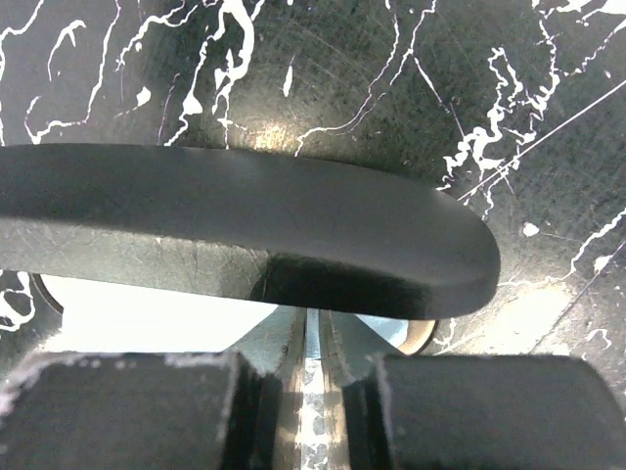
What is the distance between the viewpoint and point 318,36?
13.5 cm

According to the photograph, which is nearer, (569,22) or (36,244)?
(36,244)

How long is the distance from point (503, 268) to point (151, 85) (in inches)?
5.98

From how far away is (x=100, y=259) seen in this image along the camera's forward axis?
2.95 inches

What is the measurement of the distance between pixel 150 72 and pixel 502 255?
151 millimetres

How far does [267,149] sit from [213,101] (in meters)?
0.028

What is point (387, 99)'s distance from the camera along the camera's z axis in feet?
0.443

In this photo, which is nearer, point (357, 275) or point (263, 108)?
point (357, 275)

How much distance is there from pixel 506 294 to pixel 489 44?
87mm

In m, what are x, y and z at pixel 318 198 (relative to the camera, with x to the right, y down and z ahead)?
(0.000, -0.009, 0.083)

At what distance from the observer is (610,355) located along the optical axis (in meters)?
0.140

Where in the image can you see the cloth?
(137, 313)

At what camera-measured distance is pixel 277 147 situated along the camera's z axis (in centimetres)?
14.6

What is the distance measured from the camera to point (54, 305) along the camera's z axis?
0.180 metres

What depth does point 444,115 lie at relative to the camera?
5.23 inches

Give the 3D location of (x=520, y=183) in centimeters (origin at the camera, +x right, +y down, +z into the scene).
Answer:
(7.1, -1.9, 13.3)

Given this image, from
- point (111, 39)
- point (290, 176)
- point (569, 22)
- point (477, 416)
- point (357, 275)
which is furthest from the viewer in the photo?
point (111, 39)

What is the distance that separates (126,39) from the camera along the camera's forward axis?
0.148m
